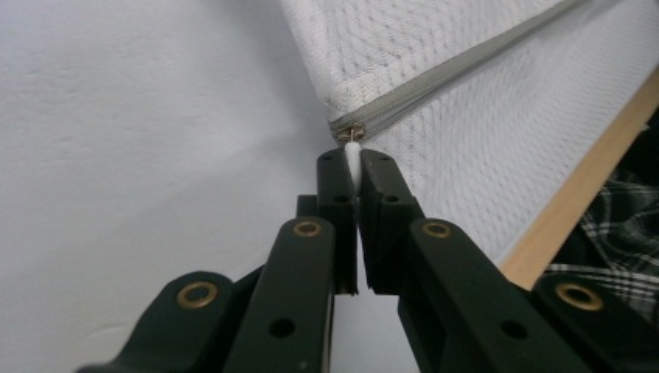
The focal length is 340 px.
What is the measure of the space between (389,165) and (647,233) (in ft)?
1.072

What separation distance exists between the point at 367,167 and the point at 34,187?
111 mm

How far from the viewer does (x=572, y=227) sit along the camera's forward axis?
23.6 cm

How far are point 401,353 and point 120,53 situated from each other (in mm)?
186

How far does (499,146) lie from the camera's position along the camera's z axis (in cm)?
20.8

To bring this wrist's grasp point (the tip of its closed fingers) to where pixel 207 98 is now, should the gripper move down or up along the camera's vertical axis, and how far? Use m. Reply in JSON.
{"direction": "up", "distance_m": 0.043}

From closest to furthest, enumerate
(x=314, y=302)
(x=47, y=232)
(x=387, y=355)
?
(x=314, y=302), (x=47, y=232), (x=387, y=355)

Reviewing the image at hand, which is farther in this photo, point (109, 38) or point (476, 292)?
point (109, 38)

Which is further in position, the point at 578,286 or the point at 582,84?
the point at 582,84

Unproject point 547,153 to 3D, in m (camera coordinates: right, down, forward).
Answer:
(0.149, -0.022, 0.226)

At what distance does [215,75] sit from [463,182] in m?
0.142

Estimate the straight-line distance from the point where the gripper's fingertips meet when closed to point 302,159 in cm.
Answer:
5.1

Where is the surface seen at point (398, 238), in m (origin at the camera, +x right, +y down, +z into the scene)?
(0.018, 0.013, 0.083)

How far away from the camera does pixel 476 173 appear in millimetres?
197

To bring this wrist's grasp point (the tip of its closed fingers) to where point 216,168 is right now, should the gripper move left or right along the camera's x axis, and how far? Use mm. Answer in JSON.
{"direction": "left", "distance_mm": 56}

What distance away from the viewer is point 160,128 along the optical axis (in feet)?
0.433

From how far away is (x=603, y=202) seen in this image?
274mm

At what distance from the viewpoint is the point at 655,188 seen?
299 mm

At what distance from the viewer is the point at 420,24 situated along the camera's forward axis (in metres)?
0.156

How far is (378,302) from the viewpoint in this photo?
0.549 feet

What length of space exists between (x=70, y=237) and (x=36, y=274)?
0.015 m

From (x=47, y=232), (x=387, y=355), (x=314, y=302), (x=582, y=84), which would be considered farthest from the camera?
(x=582, y=84)

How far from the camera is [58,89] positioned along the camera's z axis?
0.120 meters

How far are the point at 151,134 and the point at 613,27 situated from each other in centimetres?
35.0

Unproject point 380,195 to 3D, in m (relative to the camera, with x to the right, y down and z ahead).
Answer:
(0.013, 0.002, 0.085)

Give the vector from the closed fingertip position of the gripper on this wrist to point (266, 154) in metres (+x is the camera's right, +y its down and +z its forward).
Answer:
(-0.037, -0.020, 0.035)

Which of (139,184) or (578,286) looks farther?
(139,184)
